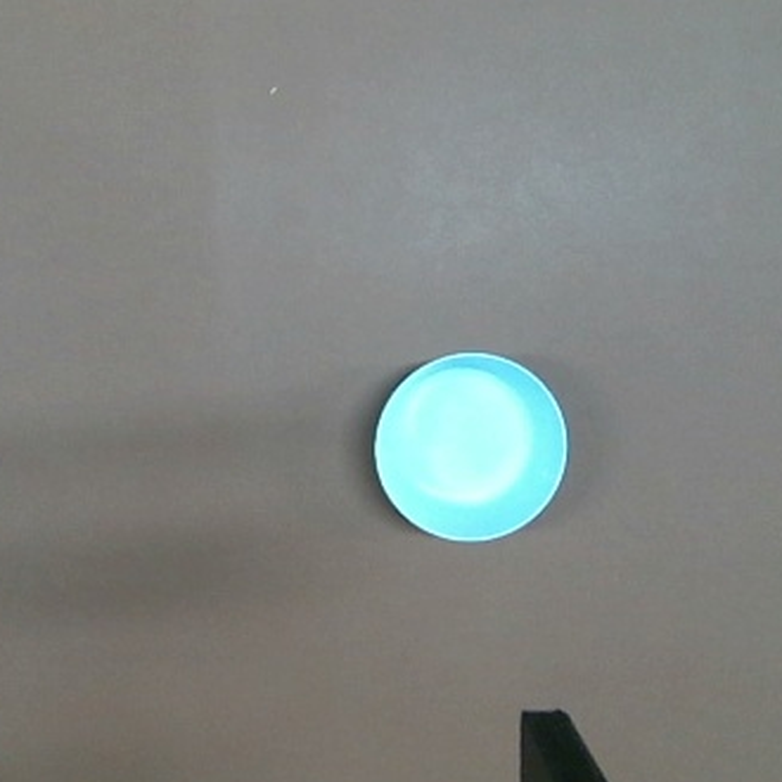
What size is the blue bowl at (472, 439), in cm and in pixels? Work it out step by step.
Real span ≈ 12.1 cm
Edges: (375, 447), (567, 447)
Span in pixels = 567 - 375 = 192 px
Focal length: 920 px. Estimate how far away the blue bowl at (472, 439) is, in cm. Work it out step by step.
Depth = focal length * real span / span in pixels = 920 * 12.1 / 192 = 58.0 cm
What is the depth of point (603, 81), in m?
0.586
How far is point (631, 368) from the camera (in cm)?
60.6
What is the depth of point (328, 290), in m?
0.607
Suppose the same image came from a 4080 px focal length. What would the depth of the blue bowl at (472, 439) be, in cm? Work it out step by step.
Depth = focal length * real span / span in pixels = 4080 * 12.1 / 192 = 257.1 cm
